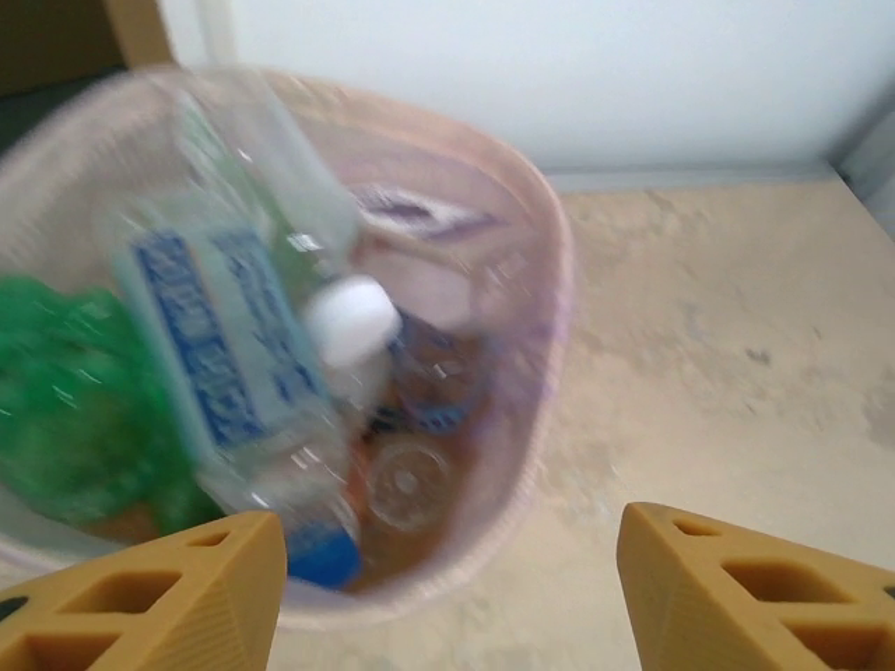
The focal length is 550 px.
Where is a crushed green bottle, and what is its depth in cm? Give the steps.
Location: (91, 448)
Edge pixels: (111, 294), (111, 516)
Size in pixels = 516 - 294 = 222 px
Actual size ~ 7.7 cm
Depth = focal length * actual size / size in pixels = 550 * 7.7 / 222 = 19.1 cm
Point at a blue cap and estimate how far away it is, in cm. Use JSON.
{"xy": [327, 565], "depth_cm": 20.6}
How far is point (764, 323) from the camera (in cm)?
64.8
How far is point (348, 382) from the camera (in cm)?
24.3
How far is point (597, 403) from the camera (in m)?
0.557
